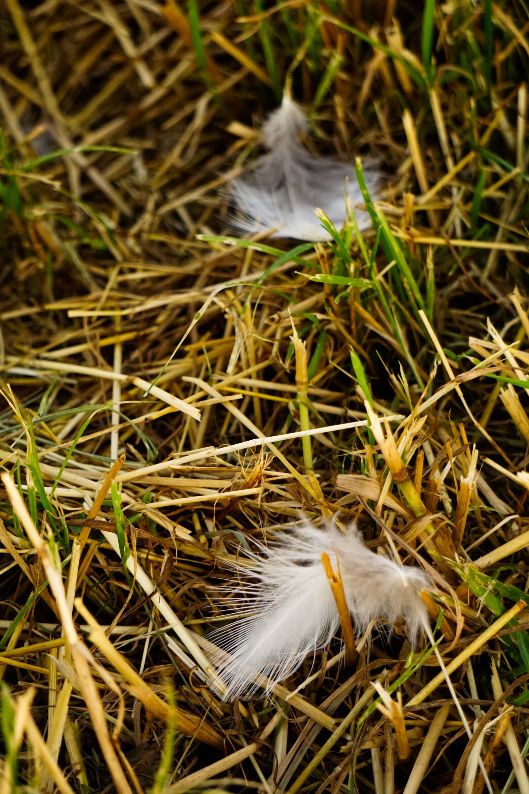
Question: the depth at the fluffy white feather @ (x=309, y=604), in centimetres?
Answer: 23.4 centimetres

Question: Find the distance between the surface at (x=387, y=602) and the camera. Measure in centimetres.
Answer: 22.9 centimetres

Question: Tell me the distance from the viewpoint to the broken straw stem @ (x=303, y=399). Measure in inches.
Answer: 10.3 inches

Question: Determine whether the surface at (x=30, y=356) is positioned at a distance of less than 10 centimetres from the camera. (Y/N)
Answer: N

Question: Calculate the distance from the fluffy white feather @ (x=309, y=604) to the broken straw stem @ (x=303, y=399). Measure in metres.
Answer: 0.060 metres

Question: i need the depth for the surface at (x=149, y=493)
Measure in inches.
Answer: 9.9 inches

